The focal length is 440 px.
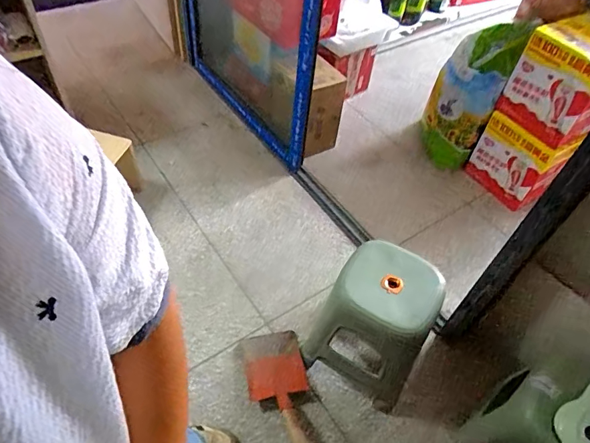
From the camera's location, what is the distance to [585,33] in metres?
1.51

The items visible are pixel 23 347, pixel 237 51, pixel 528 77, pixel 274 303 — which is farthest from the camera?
pixel 237 51

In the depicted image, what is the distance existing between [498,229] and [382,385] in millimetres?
874

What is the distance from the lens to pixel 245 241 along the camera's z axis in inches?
62.23

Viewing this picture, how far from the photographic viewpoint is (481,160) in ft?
6.29

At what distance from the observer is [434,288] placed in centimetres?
107.0

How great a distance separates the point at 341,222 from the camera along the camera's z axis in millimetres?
1714

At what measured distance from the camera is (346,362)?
4.117 feet

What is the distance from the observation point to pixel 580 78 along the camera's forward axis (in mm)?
1392

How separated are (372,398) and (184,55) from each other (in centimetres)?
213.4

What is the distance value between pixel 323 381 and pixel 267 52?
1363 millimetres

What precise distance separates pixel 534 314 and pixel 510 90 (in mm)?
929

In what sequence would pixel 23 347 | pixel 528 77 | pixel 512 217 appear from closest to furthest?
pixel 23 347 → pixel 528 77 → pixel 512 217

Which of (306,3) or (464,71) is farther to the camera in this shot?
(464,71)

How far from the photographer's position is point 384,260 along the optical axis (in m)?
1.12

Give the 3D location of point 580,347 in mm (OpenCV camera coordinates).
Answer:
(698, 308, 1069)

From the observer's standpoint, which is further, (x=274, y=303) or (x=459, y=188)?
(x=459, y=188)

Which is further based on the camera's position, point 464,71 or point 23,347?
point 464,71

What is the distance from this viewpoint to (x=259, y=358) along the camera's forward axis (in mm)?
1297

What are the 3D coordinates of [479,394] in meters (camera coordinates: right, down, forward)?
(0.511, 0.478, 1.207)

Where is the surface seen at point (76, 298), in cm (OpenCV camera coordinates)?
(-9.6, 3.4, 19.2)

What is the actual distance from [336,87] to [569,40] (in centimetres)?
84.6

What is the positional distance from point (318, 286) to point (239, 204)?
48.1cm
